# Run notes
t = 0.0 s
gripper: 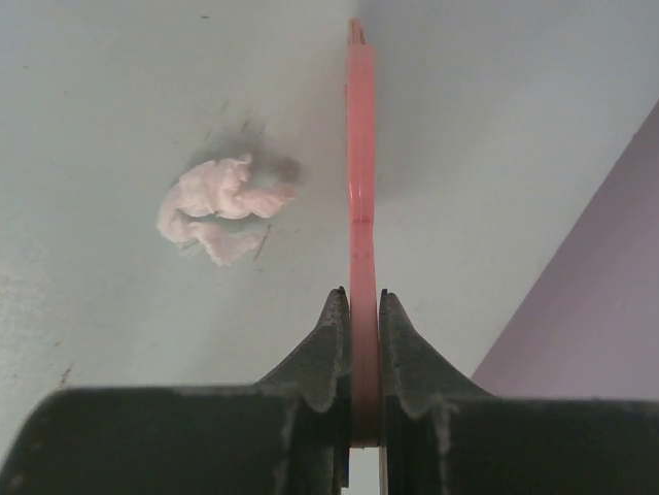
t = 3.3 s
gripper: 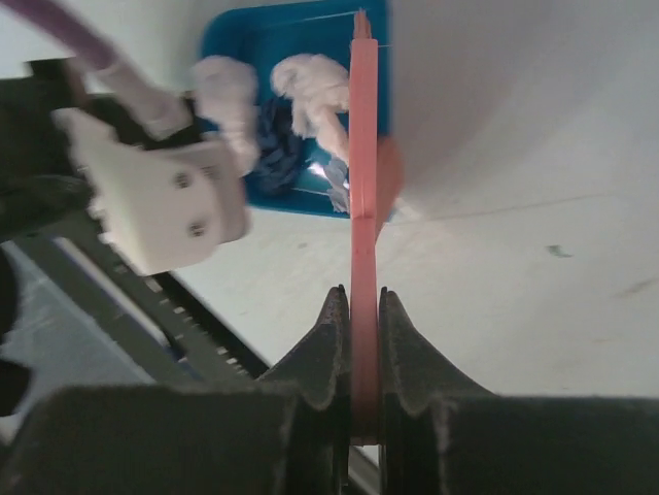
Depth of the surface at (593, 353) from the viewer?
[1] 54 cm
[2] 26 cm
[2] 26 cm

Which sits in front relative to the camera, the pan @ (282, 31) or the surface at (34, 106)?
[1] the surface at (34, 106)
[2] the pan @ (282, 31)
[1] the surface at (34, 106)

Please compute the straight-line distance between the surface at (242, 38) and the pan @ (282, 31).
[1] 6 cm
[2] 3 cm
[2] 3 cm

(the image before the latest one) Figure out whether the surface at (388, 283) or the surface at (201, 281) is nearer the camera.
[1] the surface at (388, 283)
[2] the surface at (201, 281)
[2] the surface at (201, 281)

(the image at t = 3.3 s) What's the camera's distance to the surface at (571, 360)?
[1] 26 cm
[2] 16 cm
[1] 26 cm

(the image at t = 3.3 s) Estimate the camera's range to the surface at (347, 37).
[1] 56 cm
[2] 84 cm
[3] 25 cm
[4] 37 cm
[3] 25 cm

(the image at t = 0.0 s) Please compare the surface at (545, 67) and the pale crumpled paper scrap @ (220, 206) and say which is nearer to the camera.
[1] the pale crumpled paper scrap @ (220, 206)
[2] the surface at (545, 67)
[1] the pale crumpled paper scrap @ (220, 206)

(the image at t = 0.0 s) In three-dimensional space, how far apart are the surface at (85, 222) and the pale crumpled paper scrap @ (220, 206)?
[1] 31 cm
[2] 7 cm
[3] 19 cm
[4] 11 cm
[2] 7 cm

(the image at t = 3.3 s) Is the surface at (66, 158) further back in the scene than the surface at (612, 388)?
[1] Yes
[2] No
[2] No

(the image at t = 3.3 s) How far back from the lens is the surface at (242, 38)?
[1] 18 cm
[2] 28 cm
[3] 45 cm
[2] 28 cm

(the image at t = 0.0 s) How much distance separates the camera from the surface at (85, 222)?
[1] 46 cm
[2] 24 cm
[2] 24 cm

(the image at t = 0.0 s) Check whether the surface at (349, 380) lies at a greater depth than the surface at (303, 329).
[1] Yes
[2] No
[2] No

